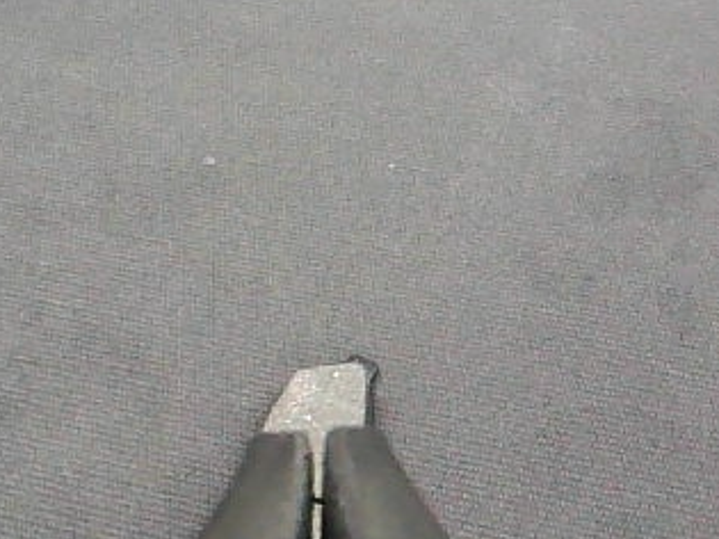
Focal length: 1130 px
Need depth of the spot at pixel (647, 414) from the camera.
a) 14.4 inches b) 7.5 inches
a)

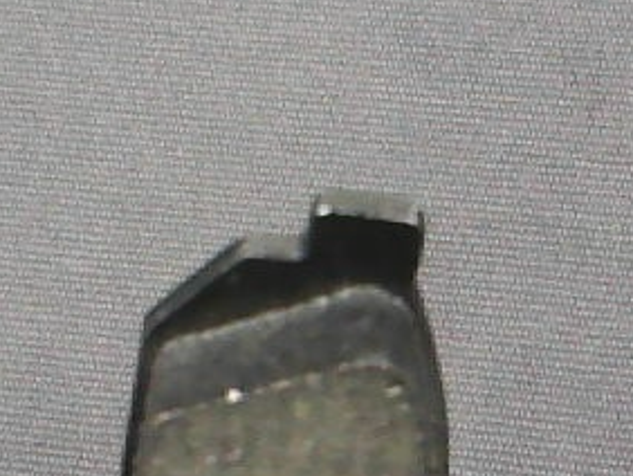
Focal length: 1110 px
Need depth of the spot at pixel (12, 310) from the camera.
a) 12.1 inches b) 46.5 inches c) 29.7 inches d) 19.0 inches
a)

